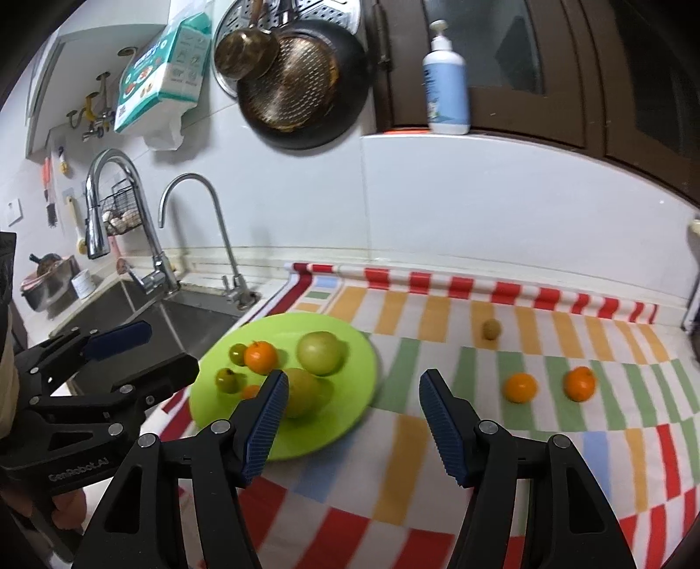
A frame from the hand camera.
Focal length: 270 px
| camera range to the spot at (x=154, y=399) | 9.5 centimeters |
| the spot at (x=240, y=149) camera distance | 40.8 centimeters |
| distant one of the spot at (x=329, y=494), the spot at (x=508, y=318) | The spot at (x=508, y=318) |
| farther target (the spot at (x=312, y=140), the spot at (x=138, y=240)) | The spot at (x=138, y=240) |
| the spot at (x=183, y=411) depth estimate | 25.7 centimeters |
